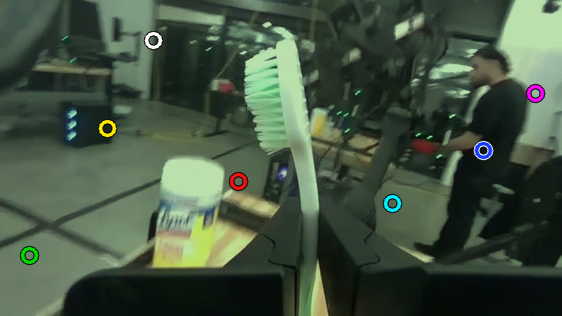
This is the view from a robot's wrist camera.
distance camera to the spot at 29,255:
157 centimeters
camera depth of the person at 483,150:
190 centimeters
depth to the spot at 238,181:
323 centimeters
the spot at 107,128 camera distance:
331 centimeters
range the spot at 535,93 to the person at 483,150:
271 centimeters
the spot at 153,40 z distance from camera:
484 centimeters
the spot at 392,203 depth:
337 centimeters
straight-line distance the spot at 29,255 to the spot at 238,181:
191 centimeters
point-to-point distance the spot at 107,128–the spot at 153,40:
227 centimeters
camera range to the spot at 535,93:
364 centimeters
